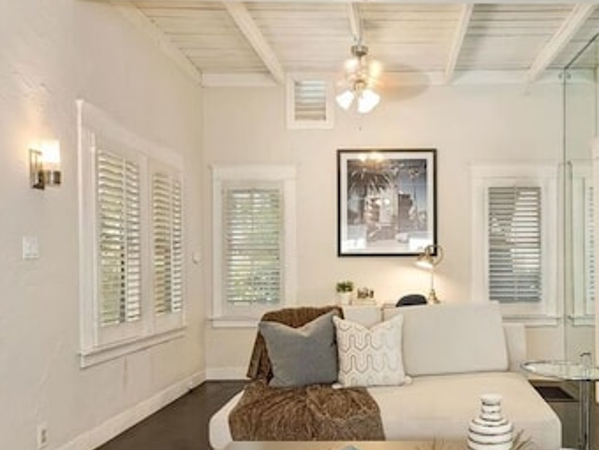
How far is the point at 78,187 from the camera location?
402 cm

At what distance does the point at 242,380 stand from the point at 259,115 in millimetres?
2743

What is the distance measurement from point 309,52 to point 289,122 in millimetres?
875

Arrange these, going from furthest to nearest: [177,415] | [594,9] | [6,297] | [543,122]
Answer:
[543,122] > [177,415] > [594,9] > [6,297]

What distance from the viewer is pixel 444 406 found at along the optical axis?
2.86m

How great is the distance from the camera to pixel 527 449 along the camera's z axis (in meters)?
2.24

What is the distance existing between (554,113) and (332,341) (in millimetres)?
3687

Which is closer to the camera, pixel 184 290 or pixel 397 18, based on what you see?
pixel 397 18

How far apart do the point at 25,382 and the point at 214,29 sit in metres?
3.09

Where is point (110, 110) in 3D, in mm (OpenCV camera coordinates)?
(-1306, -800, 4419)

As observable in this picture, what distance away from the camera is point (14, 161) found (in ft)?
11.2

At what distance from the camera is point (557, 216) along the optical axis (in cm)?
544

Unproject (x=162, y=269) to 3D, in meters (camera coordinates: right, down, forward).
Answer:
(-1.15, 0.40, 5.19)

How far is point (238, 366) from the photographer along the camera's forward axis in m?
5.99

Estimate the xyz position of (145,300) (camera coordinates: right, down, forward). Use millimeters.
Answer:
(-1201, 624, 4804)

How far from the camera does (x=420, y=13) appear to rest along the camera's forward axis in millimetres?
4379

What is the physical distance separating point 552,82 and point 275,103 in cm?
287

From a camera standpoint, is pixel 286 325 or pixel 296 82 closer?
pixel 286 325

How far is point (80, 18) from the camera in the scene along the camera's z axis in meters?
4.06

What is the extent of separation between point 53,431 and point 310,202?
10.6 feet

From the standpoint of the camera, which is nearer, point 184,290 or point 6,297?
point 6,297

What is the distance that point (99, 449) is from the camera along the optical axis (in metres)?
3.93

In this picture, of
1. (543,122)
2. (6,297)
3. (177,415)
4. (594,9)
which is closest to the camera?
(6,297)
